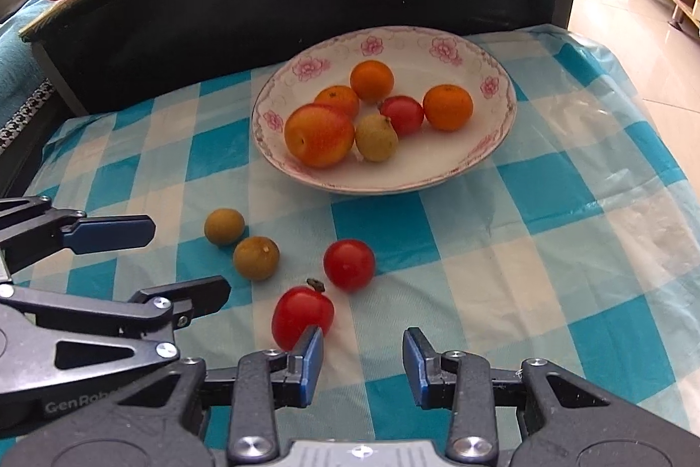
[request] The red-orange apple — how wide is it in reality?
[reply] 44 mm
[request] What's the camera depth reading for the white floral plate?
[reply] 201 mm
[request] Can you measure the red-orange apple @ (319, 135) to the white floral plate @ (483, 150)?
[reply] 96 mm
